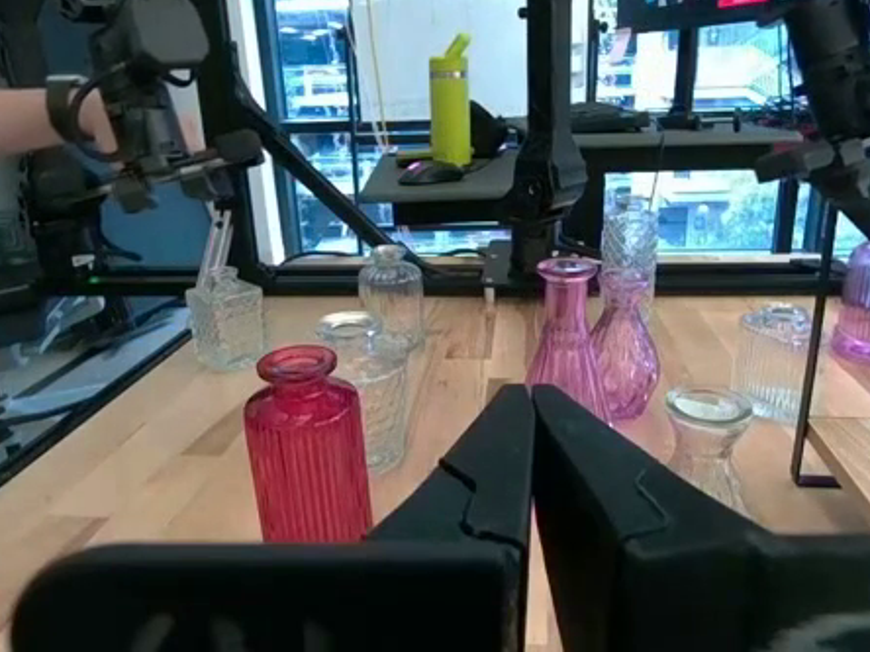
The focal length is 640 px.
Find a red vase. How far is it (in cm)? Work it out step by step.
Pixel: (300, 416)
Edge pixels: (250, 452), (361, 439)
Size in the image = sqrt((361 - 250)^2 + (452 - 439)^2) = 112 px
True size: about 4.8 cm
Depth = focal length * true size / size in the image = 640 * 4.8 / 112 = 27.4 cm
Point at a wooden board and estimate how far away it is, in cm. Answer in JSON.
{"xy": [144, 476], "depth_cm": 43.0}
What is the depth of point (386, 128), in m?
3.23
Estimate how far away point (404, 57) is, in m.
3.13
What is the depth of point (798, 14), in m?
0.51
